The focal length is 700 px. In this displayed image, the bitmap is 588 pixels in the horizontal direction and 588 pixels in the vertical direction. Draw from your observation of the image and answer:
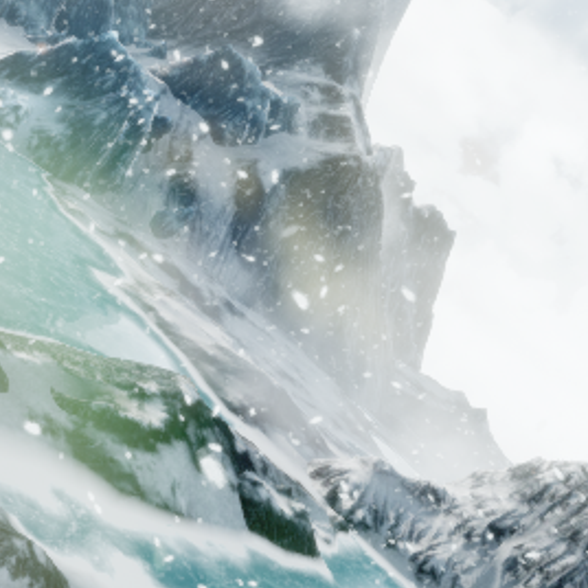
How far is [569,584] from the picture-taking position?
14.9 m

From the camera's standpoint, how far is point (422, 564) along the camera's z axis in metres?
14.2

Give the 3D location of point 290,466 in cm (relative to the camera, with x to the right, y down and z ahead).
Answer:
(-12, 357, 1480)

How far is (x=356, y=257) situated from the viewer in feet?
127

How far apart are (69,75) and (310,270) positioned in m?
14.9

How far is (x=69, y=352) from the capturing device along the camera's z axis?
987 cm

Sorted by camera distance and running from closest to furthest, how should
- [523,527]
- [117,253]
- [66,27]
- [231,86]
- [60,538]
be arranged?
[60,538], [523,527], [117,253], [231,86], [66,27]

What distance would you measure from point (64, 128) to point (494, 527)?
69.5ft

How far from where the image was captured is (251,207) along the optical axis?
3476 centimetres

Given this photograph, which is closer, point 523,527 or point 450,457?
point 523,527

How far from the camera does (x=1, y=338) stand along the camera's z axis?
8.66 m

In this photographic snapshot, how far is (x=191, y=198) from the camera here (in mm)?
32308

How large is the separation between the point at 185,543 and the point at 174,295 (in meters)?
12.9

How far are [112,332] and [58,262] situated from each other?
2.76 meters

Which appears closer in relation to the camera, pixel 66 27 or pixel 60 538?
pixel 60 538

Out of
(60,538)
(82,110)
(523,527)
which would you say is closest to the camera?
(60,538)

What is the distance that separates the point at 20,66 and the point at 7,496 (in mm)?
25482

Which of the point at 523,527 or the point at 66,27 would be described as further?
the point at 66,27

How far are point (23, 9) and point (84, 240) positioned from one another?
24.9 m

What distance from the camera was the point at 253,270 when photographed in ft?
111

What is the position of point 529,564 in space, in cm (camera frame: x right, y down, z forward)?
(487, 563, 1518)

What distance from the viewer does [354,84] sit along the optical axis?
51122mm

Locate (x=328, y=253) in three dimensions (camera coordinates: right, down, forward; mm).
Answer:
(1663, -2203, 36848)
